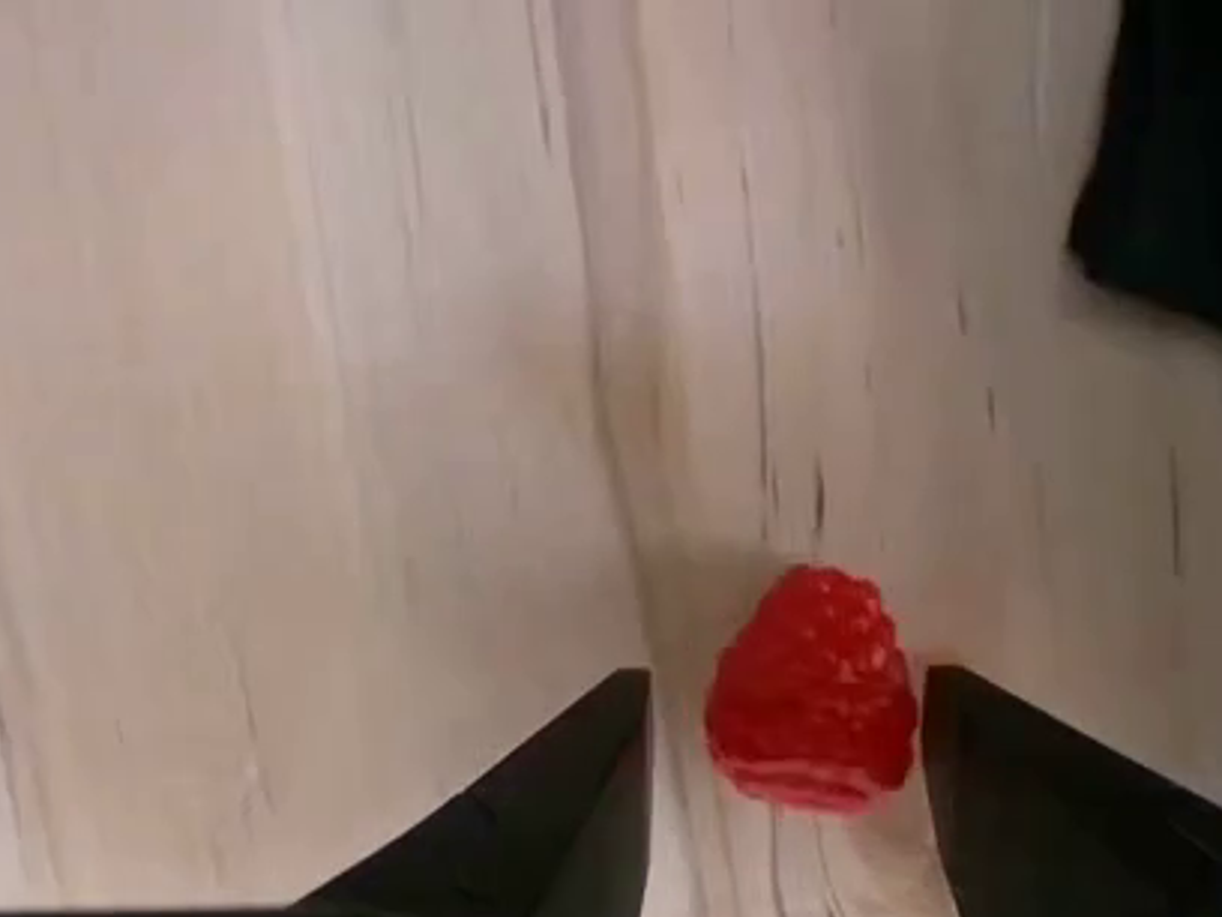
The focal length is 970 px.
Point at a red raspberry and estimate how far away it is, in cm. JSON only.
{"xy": [813, 699], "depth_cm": 10.6}
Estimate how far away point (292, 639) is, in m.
0.120
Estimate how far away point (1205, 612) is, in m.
0.117
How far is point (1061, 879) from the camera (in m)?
0.073
